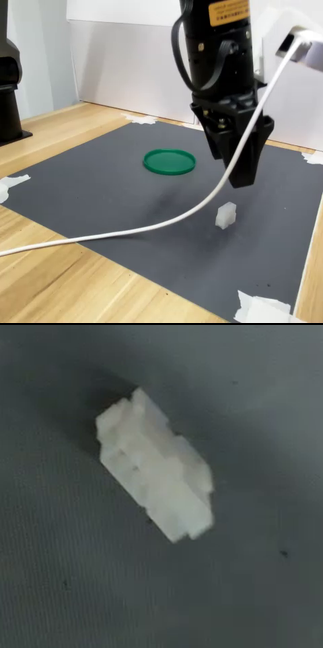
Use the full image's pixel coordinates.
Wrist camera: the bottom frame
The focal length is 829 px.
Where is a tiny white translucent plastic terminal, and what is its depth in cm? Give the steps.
Pixel: (156, 465)
Edges: (106, 408), (210, 528)
Apparent size = sqrt((210 - 106)**2 + (528 - 408)**2) = 159 px
Actual size ~ 3.1 cm
Depth = focal length * actual size / apparent size = 829 * 3.1 / 159 = 16.2 cm
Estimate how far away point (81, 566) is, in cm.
17.5
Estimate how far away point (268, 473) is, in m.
0.171
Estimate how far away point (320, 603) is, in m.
0.179
